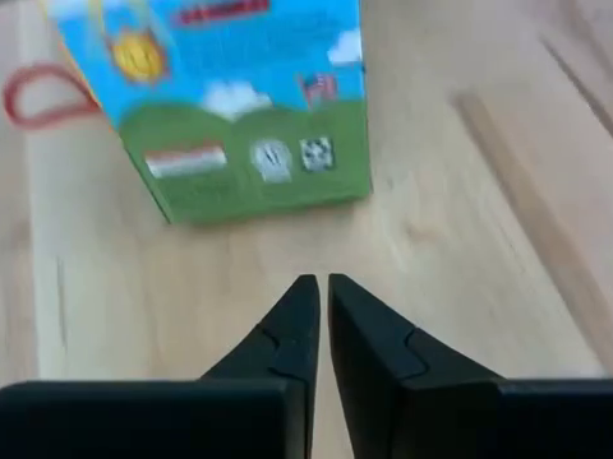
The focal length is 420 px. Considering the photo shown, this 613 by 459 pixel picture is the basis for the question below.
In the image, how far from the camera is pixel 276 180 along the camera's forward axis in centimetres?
13.8

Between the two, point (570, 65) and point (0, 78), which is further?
point (0, 78)

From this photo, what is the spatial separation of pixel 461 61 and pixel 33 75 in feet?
0.65

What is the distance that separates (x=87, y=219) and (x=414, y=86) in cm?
14.2

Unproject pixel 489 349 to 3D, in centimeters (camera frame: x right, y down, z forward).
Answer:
(5.6, 3.7, 13.0)

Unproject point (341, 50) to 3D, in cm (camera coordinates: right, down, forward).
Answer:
(0.9, -4.6, 10.6)

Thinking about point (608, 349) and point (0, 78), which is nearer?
point (608, 349)

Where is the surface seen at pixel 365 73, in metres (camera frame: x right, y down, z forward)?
(0.024, -0.064, 0.172)

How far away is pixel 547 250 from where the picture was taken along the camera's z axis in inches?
5.45

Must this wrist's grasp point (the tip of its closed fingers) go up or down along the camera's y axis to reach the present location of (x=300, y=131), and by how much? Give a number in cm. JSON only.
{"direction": "up", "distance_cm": 4.7}

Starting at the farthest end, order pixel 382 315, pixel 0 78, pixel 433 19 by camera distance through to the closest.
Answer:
pixel 0 78 > pixel 433 19 > pixel 382 315

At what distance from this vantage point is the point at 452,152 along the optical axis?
0.15 meters

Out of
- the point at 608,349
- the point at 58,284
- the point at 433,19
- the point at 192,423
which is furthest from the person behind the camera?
the point at 433,19

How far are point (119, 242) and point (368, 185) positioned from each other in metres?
0.10

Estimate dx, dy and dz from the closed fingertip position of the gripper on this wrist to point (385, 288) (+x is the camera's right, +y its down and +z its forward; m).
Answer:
(0.020, 0.002, 0.031)

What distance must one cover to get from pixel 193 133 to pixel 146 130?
0.044 feet

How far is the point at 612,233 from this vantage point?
0.452 feet

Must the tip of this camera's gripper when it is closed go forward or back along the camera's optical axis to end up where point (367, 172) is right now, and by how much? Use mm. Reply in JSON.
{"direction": "forward", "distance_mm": 31}

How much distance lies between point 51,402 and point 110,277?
13.4cm

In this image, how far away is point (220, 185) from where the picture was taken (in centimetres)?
13.8

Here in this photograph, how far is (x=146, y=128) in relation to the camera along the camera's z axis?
11.7 cm

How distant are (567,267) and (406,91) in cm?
8.6

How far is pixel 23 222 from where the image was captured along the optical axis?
6.64 inches

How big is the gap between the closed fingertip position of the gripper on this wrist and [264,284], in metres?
0.04

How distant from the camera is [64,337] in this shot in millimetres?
149

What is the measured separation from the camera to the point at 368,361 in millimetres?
74

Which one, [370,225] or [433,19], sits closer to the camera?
[370,225]
